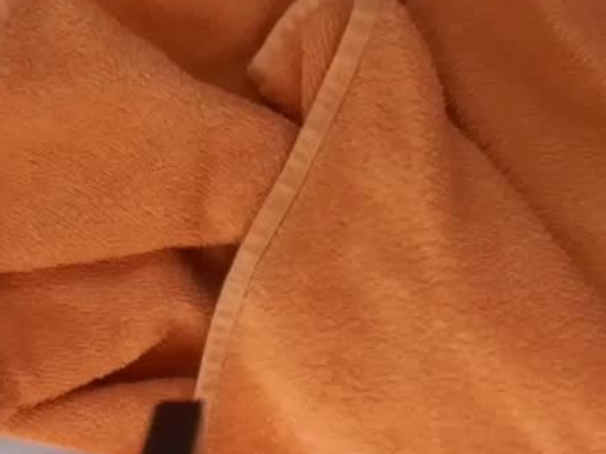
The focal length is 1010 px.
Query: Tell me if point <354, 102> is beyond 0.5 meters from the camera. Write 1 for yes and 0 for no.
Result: 0
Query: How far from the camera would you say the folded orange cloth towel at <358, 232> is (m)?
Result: around 0.331 meters
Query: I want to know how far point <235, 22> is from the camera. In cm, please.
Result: around 35.7 centimeters
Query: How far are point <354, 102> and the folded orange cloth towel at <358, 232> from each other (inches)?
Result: around 1.7 inches
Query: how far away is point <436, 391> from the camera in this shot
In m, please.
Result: around 0.327 meters
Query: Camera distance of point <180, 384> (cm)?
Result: around 36.8 centimeters
